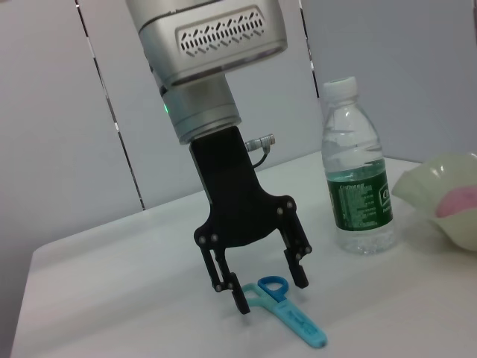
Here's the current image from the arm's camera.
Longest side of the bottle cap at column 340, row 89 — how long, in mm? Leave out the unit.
31
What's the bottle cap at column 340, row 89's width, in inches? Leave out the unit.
0.7
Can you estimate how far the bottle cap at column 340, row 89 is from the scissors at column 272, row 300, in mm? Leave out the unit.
208
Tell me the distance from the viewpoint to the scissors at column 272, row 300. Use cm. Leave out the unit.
41.4
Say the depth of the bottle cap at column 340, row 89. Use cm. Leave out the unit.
43.2
